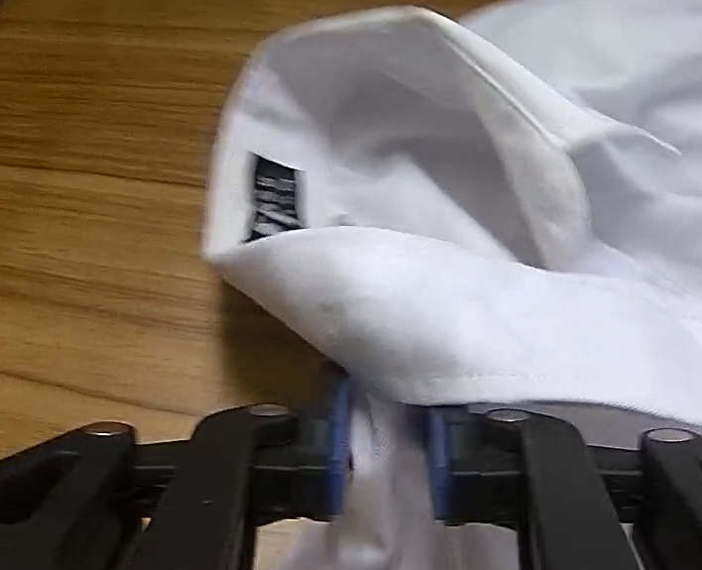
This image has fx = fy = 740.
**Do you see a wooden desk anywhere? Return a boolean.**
true

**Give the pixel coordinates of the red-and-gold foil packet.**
No red-and-gold foil packet in view, so I can't say.

